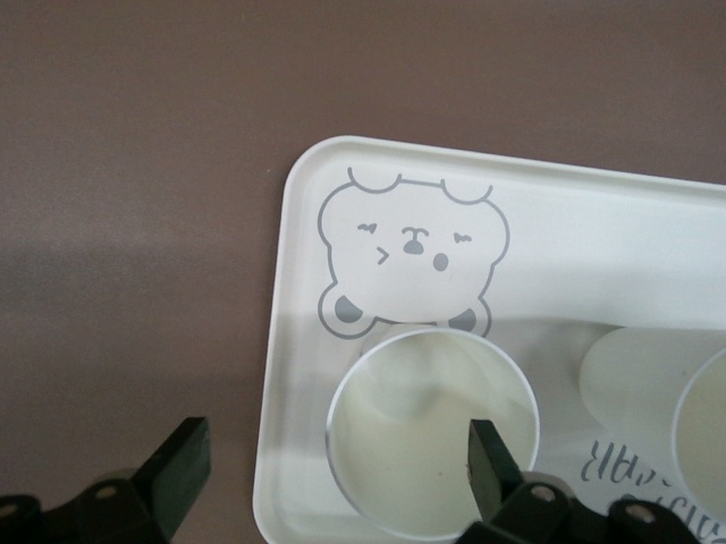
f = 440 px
Prompt: How far must the fingertips go to be at the cup located at (404, 405)?
A. 48mm B. 76mm
Response: B

Prompt: Which way is the tray located at (535, 255) from the gripper, left or right?
A. right B. left
Response: A

Prompt: Find the distance between the tray located at (535, 255) and the camera.
A. 240mm B. 115mm
Response: A

